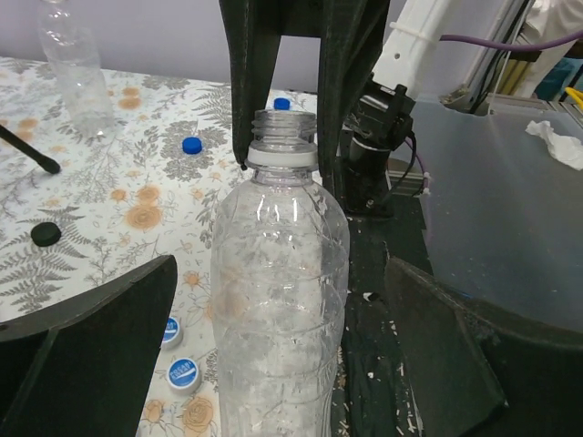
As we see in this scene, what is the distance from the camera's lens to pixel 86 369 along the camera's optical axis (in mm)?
83

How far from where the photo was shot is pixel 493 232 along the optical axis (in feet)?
1.672

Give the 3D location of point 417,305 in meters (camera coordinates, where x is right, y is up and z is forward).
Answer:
(0.043, -0.027, 0.114)

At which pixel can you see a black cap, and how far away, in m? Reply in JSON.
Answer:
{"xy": [45, 234], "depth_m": 0.414}

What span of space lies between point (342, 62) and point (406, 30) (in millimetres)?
352

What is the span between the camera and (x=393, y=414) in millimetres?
336

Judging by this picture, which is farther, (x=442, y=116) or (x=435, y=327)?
(x=442, y=116)

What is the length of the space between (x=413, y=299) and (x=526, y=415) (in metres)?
0.055

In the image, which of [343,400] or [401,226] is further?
[401,226]

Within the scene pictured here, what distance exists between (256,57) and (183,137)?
47.4cm

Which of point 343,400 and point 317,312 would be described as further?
point 343,400

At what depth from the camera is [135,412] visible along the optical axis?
0.111 m

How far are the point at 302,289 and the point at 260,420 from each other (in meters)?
0.065

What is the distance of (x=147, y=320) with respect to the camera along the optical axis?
0.119m

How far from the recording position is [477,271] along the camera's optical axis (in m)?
0.460

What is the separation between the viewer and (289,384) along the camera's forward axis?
0.149 metres

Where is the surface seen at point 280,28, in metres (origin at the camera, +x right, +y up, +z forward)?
(-0.002, 0.095, 0.175)

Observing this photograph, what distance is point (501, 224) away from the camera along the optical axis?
52.3 centimetres
